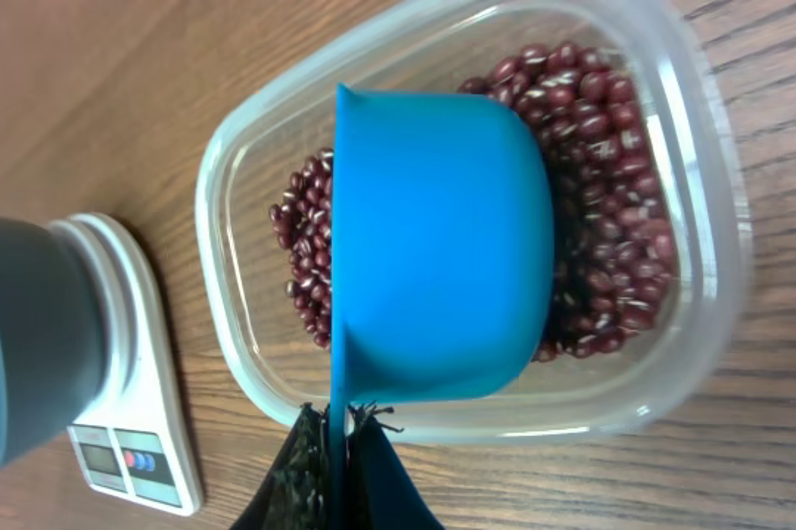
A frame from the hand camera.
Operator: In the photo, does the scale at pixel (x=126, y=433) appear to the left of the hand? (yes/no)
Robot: yes
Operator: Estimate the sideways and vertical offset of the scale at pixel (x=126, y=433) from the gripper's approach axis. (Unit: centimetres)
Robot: left by 16.3 / down by 18.4
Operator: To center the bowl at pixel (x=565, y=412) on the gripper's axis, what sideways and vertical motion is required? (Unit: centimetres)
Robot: right by 8.1 / down by 5.5
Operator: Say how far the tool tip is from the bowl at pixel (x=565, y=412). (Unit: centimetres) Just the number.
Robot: 11.9
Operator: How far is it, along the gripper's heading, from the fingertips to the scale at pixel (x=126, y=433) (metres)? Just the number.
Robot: 0.188
